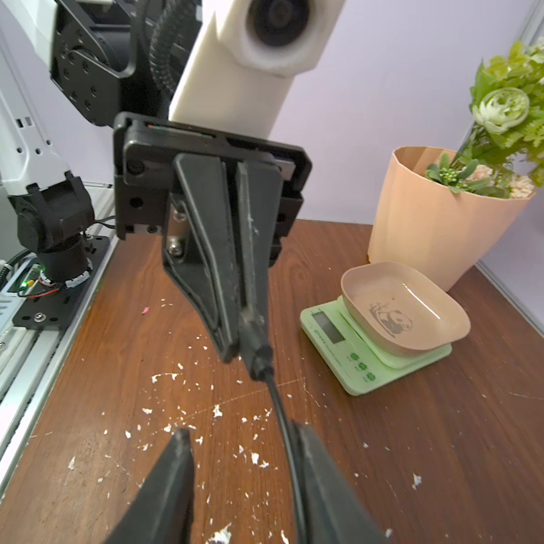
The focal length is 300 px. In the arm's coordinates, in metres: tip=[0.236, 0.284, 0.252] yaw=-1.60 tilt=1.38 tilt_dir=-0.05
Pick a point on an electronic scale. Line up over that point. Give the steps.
Electronic scale: at (363, 348)
Going straight down, the gripper lands: below the picture
Error right in the picture ≈ 0.192 m
Error up in the picture ≈ 0.222 m
Picture right, in the arm's axes = (cos(yaw), sin(yaw)) = (cos(-1.60), sin(-1.60)) = (-0.029, -1.000)
Picture up, in the arm's axes = (-sin(yaw), cos(yaw)) = (1.000, -0.029)
Move = error right × picture right + error up × picture up = 0.192 × (-0.029, -1.000) + 0.222 × (1.000, -0.029) = (0.216, -0.198) m
Target = tip + move = (0.236, 0.284) + (0.216, -0.198) = (0.452, 0.086) m
Length of the move = √(0.216² + (-0.198)²) = 0.293 m
Lined up to begin with (within 0.02 m)? 0.293 ≥ 0.02, so no
